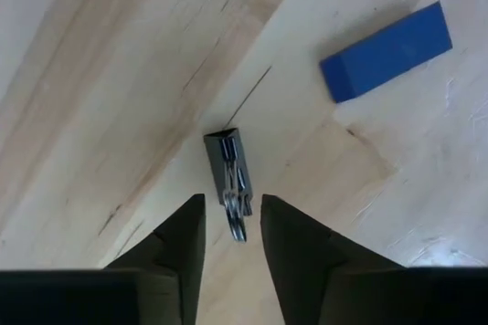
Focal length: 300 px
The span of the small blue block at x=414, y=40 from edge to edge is 1.9 cm.
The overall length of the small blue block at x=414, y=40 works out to 5.1 cm.
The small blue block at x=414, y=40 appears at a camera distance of 12.0 cm.
